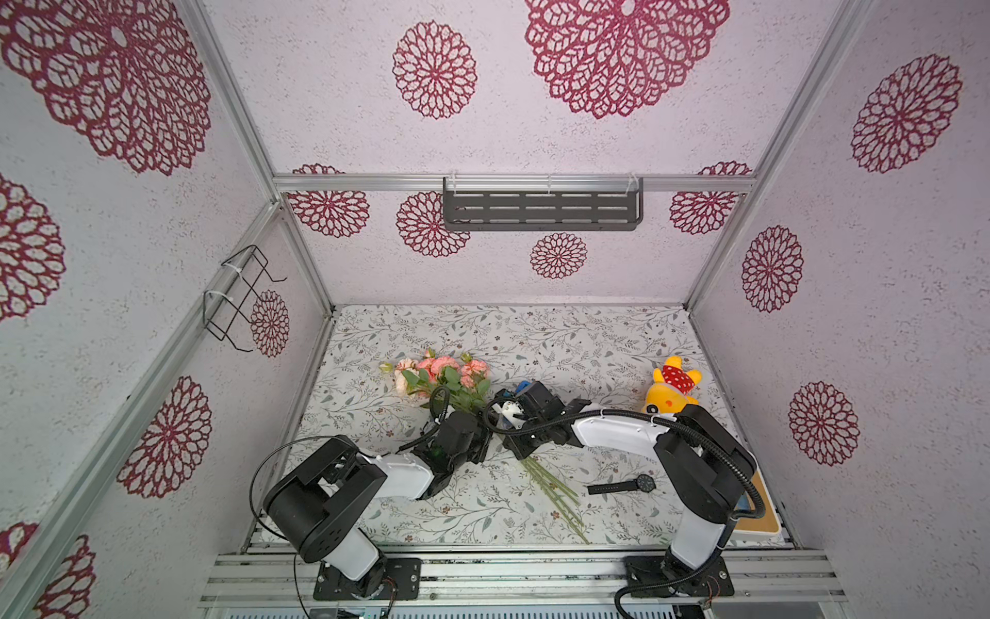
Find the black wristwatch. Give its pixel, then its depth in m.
(644, 483), 0.872 m
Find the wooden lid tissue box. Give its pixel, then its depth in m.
(766, 527), 0.762 m
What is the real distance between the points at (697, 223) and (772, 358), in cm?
40.8
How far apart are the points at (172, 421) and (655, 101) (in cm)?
113.8
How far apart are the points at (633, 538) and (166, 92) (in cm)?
121.0
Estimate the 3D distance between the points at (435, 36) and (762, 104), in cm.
70.6
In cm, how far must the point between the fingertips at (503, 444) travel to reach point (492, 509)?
14.3
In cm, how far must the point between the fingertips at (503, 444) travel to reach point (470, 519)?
17.7
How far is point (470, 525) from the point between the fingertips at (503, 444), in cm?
18.9
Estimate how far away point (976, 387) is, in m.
0.54
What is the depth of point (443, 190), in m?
0.91
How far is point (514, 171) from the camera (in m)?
0.94
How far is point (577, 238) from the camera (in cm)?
110.6
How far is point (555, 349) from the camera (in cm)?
113.7
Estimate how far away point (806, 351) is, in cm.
83.5
